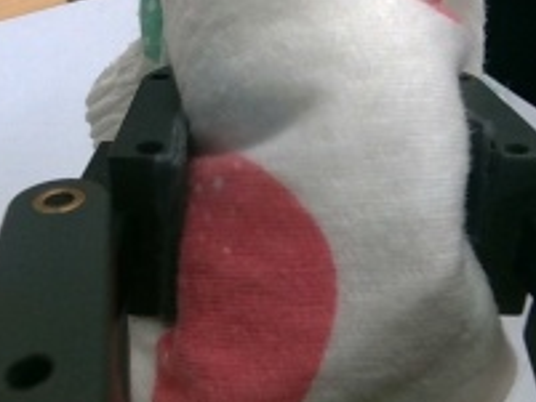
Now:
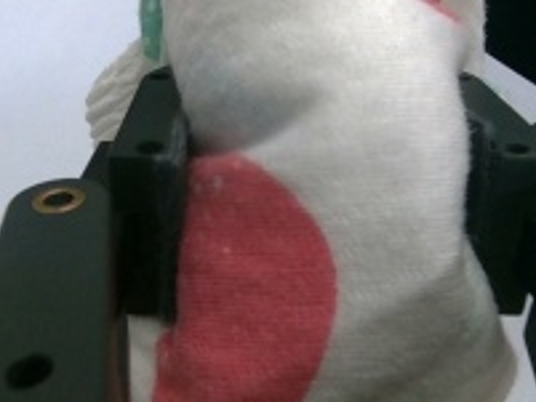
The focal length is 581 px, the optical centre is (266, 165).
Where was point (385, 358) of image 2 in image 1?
moved
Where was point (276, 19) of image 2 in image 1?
moved
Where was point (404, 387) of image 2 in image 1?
moved
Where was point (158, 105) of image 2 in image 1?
on the gripper
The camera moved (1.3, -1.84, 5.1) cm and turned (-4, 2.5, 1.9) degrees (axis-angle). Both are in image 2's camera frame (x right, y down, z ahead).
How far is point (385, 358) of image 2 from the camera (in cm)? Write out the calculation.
Same point in image 1: it moved, so can't triangulate
Depth ≈ 7.8 cm
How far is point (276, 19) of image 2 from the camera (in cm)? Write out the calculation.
Same point in image 1: it moved, so can't triangulate
Depth ≈ 8.3 cm
